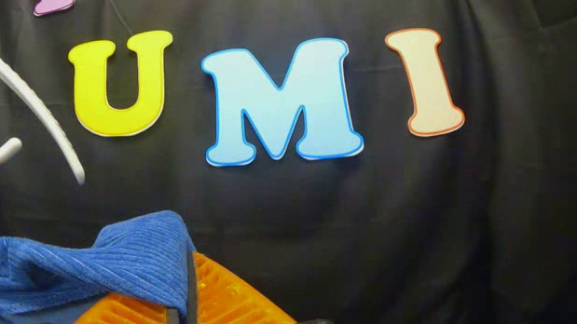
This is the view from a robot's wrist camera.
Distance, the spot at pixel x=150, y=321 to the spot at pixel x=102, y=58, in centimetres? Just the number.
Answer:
77
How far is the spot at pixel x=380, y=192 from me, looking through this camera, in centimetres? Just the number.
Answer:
66
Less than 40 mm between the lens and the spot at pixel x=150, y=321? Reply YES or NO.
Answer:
NO
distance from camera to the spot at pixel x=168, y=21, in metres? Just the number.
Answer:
0.62
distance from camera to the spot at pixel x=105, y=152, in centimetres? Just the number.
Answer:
60
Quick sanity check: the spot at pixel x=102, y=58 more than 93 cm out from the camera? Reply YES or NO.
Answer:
NO
